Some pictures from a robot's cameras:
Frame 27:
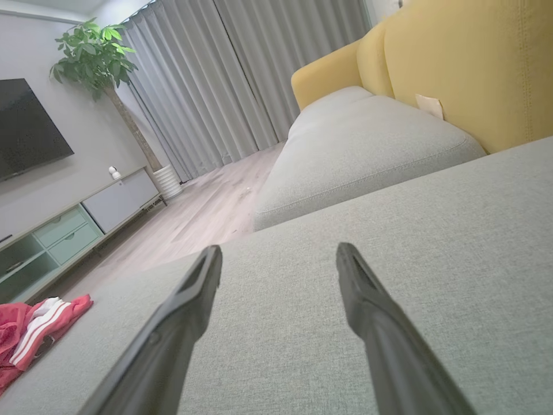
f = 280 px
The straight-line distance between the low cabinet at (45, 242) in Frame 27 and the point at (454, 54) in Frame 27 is 2.47m.
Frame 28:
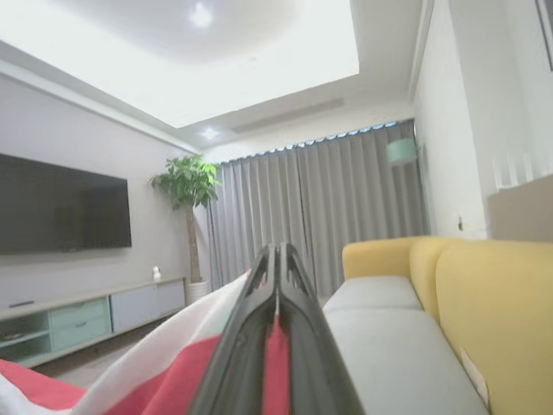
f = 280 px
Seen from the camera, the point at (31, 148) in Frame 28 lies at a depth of 2.29m.
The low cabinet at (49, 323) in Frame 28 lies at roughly 1.84m from the camera.
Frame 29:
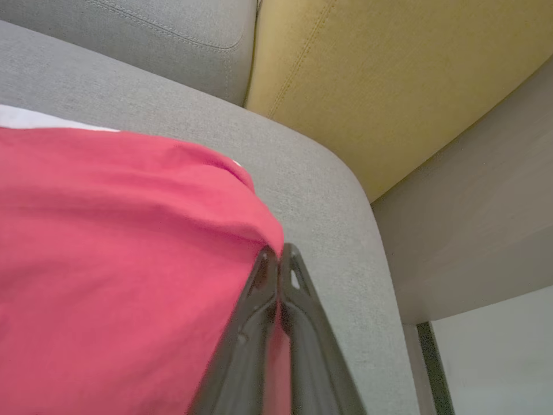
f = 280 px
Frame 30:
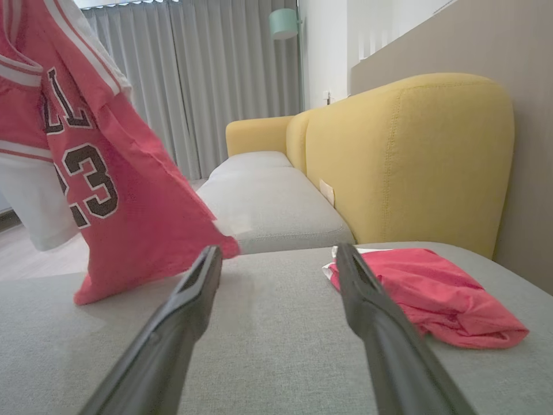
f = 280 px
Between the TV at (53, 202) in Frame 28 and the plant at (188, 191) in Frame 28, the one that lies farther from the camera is the plant.
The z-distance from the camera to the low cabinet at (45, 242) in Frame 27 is 1.93m.
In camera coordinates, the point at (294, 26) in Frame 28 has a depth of 2.33m.
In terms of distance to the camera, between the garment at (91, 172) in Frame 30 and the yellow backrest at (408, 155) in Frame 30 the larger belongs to the yellow backrest.
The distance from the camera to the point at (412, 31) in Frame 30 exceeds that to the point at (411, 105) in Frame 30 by 0.46m.
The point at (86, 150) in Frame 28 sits 2.74m from the camera.
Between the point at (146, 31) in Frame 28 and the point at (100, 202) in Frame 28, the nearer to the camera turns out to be the point at (146, 31) in Frame 28.
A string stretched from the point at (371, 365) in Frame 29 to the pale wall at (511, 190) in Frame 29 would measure 0.33m.
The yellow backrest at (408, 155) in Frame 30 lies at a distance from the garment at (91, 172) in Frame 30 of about 0.56m.
